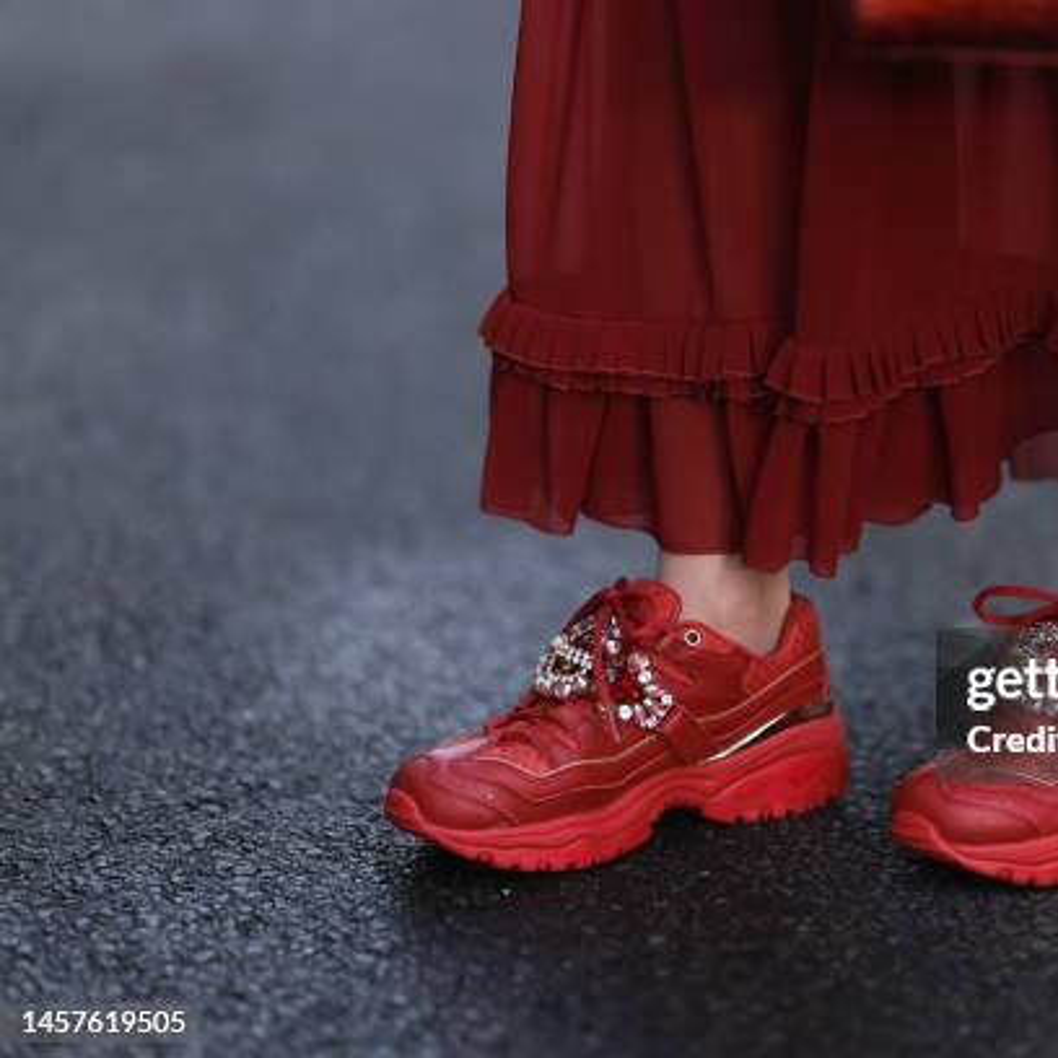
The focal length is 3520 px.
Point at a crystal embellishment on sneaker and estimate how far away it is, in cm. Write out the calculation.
Location: (618, 667)
Edge pixels: (548, 646), (670, 704)
Size in the image = sqrt((670 - 548)^2 + (704 - 646)^2) = 135 px
Real size: about 7.2 cm
Depth = focal length * real size / size in the image = 3520 * 7.2 / 135 = 187.7 cm
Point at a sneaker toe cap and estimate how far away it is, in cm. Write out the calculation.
Location: (960, 810)
Edge pixels: (895, 789), (1035, 833)
Size in the image = sqrt((1035 - 895)^2 + (833 - 789)^2) = 147 px
Real size: about 7.6 cm
Depth = focal length * real size / size in the image = 3520 * 7.6 / 147 = 182.0 cm
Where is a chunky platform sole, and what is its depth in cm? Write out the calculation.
Location: (636, 810)
Edge pixels: (398, 825), (844, 763)
Size in the image = sqrt((844 - 398)^2 + (825 - 763)^2) = 450 px
Real size: about 24.5 cm
Depth = focal length * real size / size in the image = 3520 * 24.5 / 450 = 191.6 cm
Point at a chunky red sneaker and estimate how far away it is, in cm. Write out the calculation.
Location: (631, 737)
Edge pixels: (387, 810), (828, 685)
Size in the image = sqrt((828 - 387)^2 + (810 - 685)^2) = 458 px
Real size: about 24.5 cm
Depth = focal length * real size / size in the image = 3520 * 24.5 / 458 = 188.3 cm
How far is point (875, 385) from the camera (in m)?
1.835
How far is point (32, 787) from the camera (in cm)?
198.0
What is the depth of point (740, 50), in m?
1.805
